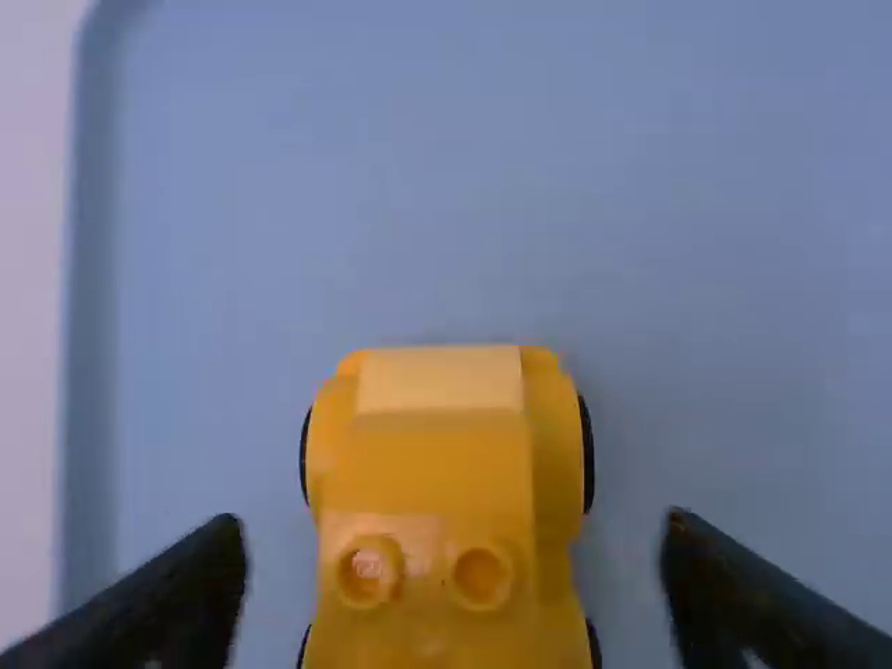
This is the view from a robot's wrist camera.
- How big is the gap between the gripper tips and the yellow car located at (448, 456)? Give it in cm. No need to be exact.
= 2
